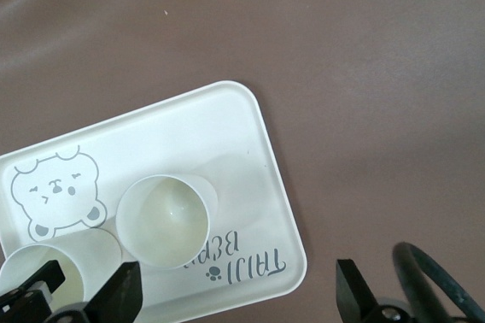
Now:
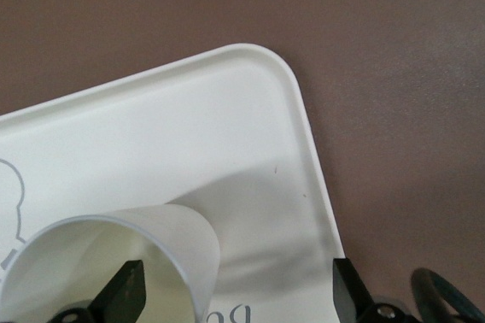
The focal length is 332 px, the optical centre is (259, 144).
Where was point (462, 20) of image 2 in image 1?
[351, 61]
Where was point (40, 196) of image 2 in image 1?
[108, 174]
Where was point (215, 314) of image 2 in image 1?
[217, 237]
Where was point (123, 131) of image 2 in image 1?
[157, 133]
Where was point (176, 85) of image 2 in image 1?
[187, 105]
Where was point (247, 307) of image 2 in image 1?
[235, 232]
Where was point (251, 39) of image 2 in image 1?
[229, 77]
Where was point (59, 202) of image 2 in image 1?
[120, 177]
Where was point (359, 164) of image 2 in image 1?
[295, 146]
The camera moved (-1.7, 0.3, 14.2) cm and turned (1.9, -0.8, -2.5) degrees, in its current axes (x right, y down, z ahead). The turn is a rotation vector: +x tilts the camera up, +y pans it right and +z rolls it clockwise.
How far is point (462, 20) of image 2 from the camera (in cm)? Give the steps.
In image 1: (351, 61)
Lens distortion: small
Corrected for the turn = (351, 61) rotated by (-1.9, 0.8, 2.5) degrees = (359, 76)
Shift in x = 359 − 462 = -103 px
Pixels from centre = 359 − 259 = 100 px
Depth = (focal length × move right − pixels from centre × move ahead) / shift = (332 × (-1.7) − 100 × 14.2) / (-103) = (-564.4 − 1420) / (-103) = -1984.4 / (-103) = 19.3 cm
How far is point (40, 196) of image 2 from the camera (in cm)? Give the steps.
In image 1: (108, 174)
Lens distortion: small
Corrected for the turn = (108, 174) rotated by (-1.9, 0.8, 2.5) degrees = (112, 178)
Shift in x = 112 − 40 = 72 px
Pixels from centre = 112 − 259 = -147 px
Depth = (focal length × move right − pixels from centre × move ahead) / shift = (332 × (-1.7) − (-147) × 14.2) / 72 = (-564.4 − (-2087.4)) / 72 = 1523 / 72 = 21.2 cm
